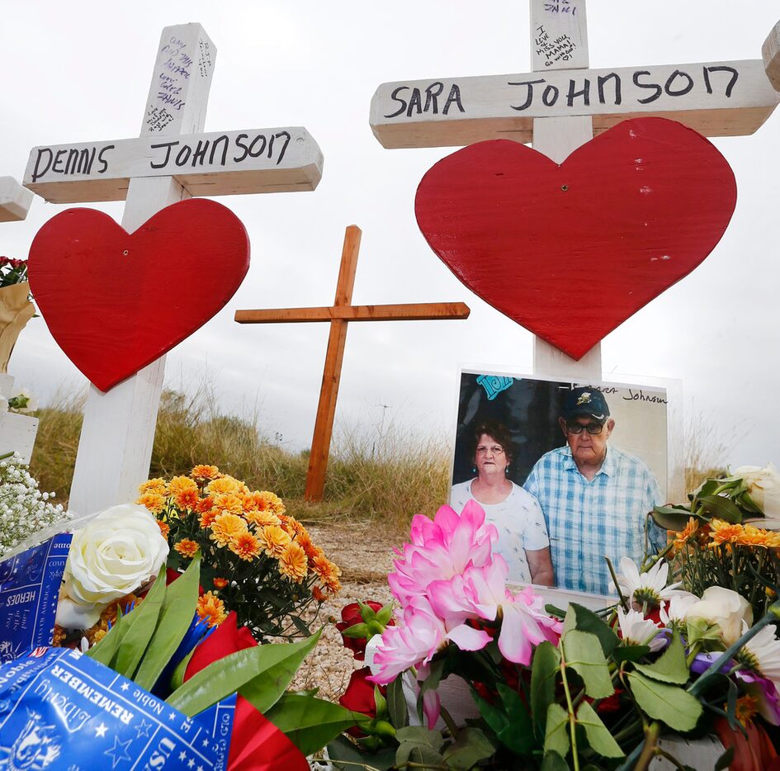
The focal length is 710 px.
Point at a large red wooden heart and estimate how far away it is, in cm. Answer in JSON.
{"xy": [579, 224], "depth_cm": 91.6}
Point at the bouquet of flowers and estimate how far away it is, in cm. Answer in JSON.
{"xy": [243, 548], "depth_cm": 88.6}
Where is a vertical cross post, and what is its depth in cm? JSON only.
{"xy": [146, 196], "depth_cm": 114.8}
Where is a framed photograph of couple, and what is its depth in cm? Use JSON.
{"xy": [565, 471], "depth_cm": 83.1}
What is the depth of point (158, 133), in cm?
118.4
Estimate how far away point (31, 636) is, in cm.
58.0
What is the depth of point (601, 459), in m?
0.830
